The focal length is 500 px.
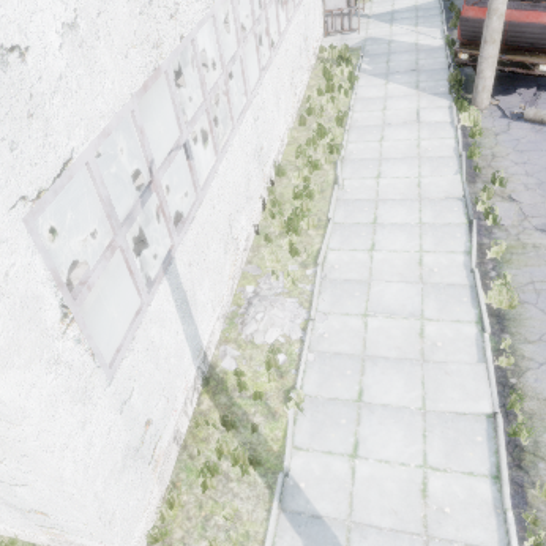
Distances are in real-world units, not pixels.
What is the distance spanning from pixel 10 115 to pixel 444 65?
1753cm

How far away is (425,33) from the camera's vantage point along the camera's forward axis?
2114 centimetres

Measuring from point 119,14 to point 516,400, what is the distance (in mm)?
7727

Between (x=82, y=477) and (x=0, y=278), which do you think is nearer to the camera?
(x=0, y=278)

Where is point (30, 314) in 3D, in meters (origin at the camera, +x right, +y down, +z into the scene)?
(-2.29, 0.40, 4.54)

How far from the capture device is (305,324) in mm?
10088

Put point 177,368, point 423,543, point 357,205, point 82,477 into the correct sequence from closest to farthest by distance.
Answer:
point 82,477, point 423,543, point 177,368, point 357,205

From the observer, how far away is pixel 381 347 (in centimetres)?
946

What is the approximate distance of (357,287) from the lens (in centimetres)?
1070

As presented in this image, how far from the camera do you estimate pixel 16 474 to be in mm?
5414

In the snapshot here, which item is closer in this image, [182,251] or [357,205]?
[182,251]

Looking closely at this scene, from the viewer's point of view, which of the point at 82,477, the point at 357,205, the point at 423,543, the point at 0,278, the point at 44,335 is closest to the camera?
the point at 0,278

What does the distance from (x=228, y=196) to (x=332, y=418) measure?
4764mm

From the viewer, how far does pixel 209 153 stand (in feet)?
34.2

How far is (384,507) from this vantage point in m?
7.32

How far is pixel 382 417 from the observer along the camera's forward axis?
839cm

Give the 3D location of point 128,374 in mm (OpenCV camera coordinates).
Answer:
(-1914, 1340, 6444)

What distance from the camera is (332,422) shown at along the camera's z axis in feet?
27.6

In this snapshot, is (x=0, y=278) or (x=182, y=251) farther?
(x=182, y=251)

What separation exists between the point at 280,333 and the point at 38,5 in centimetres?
691

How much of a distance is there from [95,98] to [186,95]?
15.1 metres

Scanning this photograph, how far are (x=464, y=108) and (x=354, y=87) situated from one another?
4.11 metres

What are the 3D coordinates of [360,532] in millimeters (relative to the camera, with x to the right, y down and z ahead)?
(1174, 3587, 7084)
